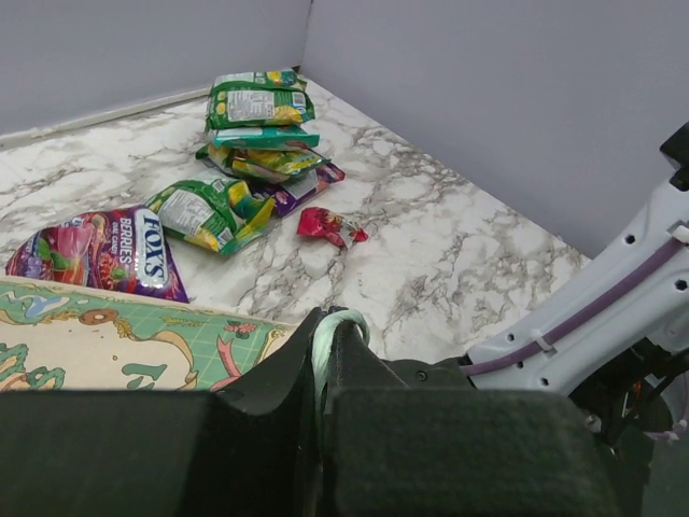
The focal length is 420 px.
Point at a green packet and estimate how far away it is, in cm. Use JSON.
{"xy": [213, 212], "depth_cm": 49.7}
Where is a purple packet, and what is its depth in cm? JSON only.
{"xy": [115, 250], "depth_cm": 41.4}
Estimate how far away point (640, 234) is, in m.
0.230
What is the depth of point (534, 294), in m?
0.628
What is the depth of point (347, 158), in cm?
73.3
